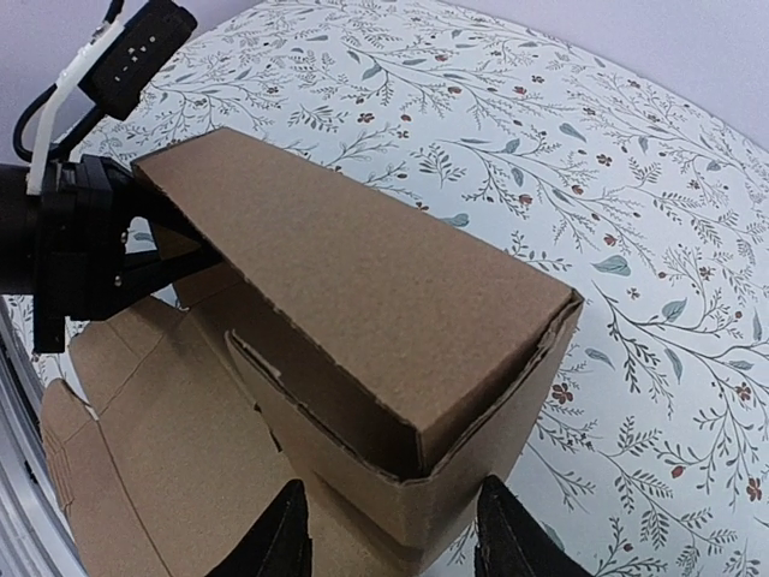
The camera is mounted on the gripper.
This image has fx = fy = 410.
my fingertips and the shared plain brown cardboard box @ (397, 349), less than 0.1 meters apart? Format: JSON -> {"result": true}
